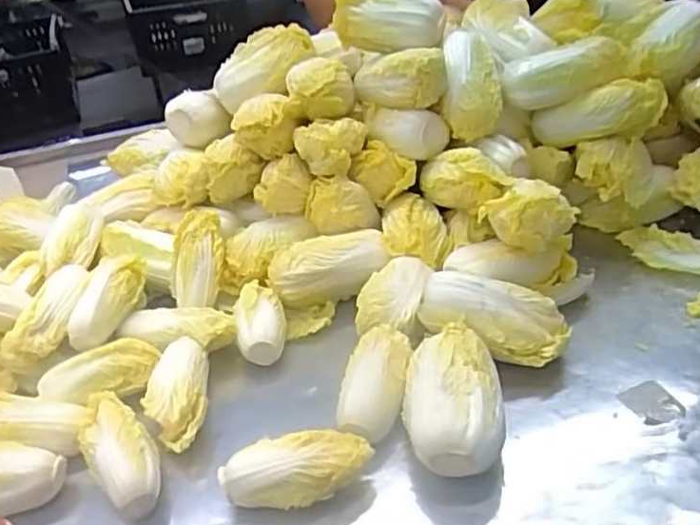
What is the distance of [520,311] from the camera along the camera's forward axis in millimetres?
622

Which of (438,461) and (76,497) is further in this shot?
(76,497)

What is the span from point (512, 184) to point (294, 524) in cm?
39.2

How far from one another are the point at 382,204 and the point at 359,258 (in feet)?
0.31

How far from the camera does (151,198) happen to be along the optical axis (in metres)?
0.83

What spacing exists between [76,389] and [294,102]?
387 millimetres

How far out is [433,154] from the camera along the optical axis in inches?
29.82

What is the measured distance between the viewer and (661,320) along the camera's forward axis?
680 mm

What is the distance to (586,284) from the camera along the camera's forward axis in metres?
0.71

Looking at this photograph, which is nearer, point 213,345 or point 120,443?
point 120,443

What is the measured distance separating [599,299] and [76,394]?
537 mm

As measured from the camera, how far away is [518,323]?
24.24 inches

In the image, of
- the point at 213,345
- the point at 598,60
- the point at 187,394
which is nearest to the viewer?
the point at 187,394

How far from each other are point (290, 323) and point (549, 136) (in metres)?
0.38

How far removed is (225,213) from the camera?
0.81 m

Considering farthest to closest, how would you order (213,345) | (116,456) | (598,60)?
(598,60)
(213,345)
(116,456)

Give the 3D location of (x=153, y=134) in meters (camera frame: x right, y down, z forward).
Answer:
(-0.271, -0.177, 0.909)

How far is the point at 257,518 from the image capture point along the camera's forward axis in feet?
1.74

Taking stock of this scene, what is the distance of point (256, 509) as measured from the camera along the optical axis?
1.745 ft

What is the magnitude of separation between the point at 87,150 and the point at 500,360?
869 millimetres

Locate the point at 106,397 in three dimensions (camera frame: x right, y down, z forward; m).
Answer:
(-0.214, 0.118, 0.583)

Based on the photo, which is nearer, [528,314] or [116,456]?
[116,456]

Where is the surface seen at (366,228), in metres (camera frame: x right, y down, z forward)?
(0.019, -0.038, 0.753)
